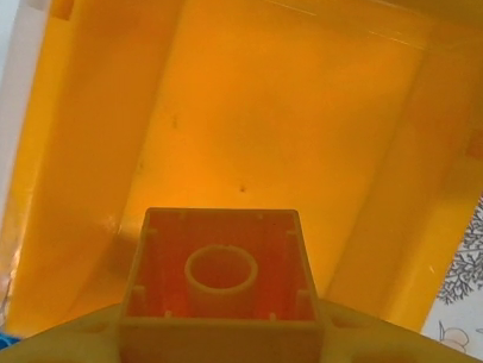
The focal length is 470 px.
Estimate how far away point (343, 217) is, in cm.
19.4
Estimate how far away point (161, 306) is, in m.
0.105
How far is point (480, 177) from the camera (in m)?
0.111
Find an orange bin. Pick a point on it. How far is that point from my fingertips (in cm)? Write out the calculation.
Where the fingertips would meet: at (216, 325), depth: about 9.3 cm
Orange bin: at (234, 62), depth: about 19.4 cm
Forward = object depth - fingertip depth = 19.4 - 9.3 = 10.1 cm
Right of the fingertips: about 0.9 cm
Down from the fingertips: about -7.1 cm
Straight-line distance = sqrt(forward^2 + right^2 + down^2) = sqrt(10.1^2 + 0.9^2 + (-7.1)^2) = 12.4 cm
